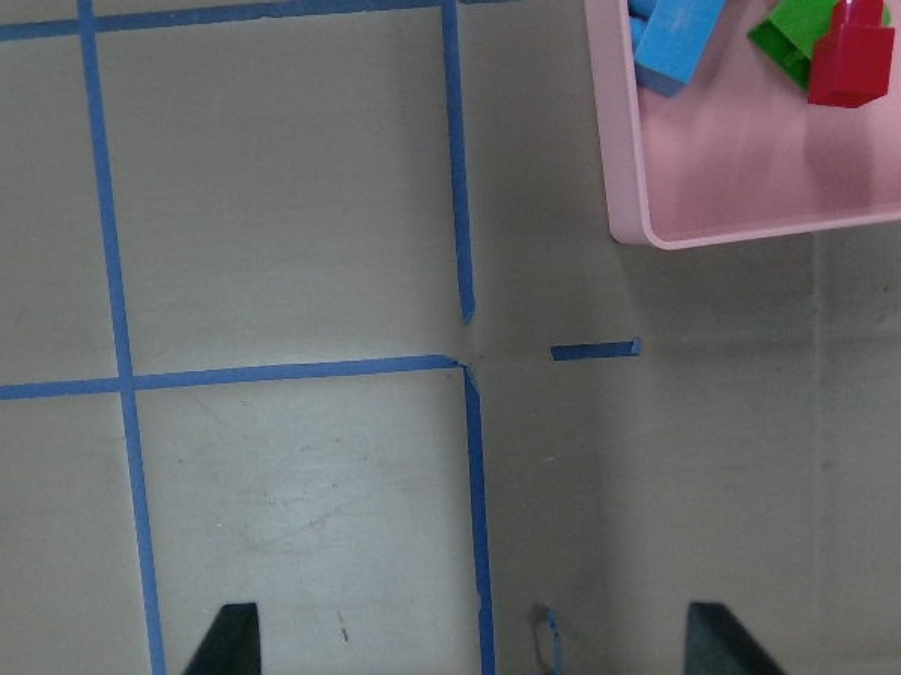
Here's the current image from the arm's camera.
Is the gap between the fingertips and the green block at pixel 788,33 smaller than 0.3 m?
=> No
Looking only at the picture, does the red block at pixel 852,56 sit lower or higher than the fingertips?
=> Higher
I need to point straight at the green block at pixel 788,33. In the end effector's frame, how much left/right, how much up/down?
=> 0.206 m to the right; 0.226 m up
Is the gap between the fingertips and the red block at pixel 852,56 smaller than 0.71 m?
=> Yes
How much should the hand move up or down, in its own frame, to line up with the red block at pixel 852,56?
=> 0.204 m up
